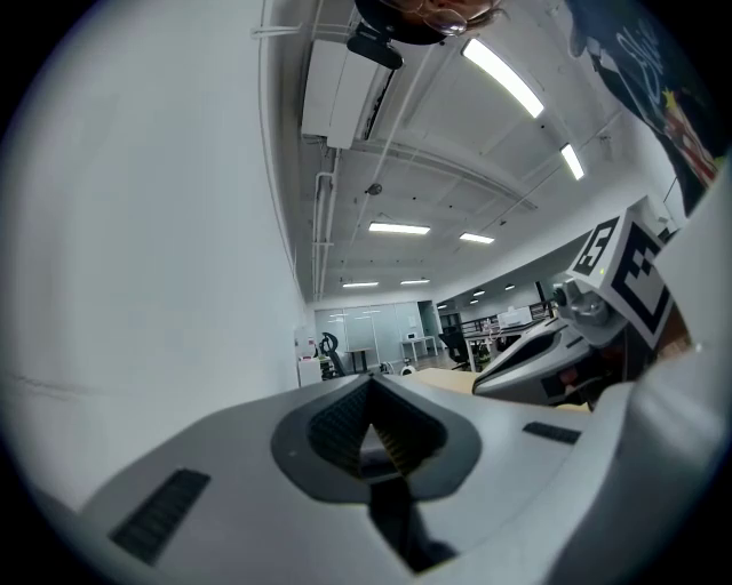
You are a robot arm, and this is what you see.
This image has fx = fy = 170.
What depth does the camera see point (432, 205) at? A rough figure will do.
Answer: Somewhere near 331 cm.
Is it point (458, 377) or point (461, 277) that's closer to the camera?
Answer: Point (458, 377), by the look of it.
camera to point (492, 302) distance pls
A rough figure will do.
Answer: I'd say 522 cm.
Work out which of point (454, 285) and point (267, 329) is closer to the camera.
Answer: Should be point (267, 329).
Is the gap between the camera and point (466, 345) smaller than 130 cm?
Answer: no
